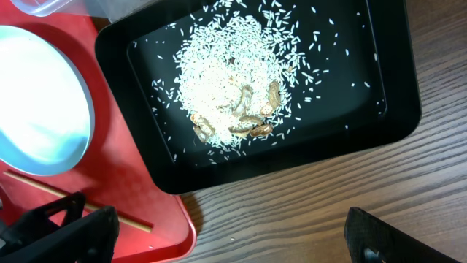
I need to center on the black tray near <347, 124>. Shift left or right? Right
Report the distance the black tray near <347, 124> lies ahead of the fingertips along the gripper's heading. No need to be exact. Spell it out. Sixteen centimetres
